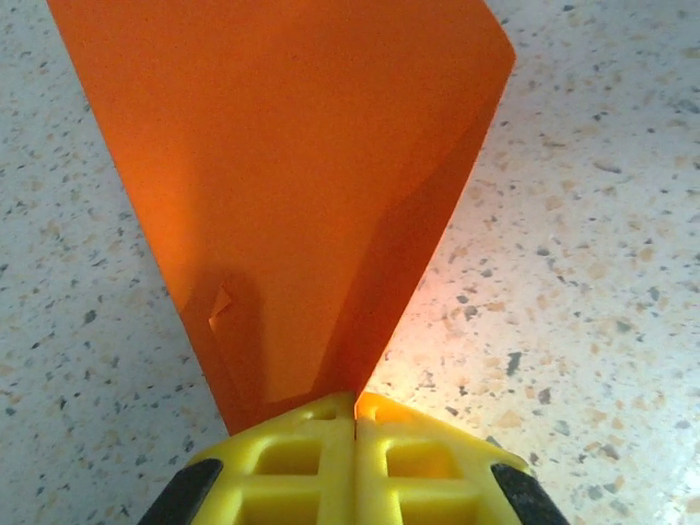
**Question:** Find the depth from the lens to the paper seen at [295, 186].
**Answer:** 4 in

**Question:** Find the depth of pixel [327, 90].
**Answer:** 5 in

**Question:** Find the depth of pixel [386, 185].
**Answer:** 4 in

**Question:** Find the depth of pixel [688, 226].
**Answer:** 4 in

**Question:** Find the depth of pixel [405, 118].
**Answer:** 5 in

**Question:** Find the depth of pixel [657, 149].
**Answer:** 4 in

